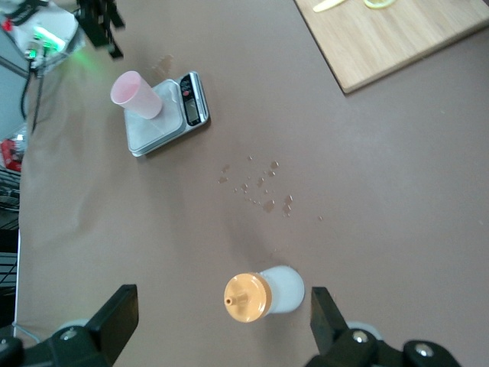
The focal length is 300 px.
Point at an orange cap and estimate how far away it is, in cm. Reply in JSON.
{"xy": [247, 292], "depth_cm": 33.4}
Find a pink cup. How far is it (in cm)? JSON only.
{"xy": [131, 92], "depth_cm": 59.0}
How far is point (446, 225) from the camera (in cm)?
41.4
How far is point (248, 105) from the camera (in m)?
0.608
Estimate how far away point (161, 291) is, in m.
0.567
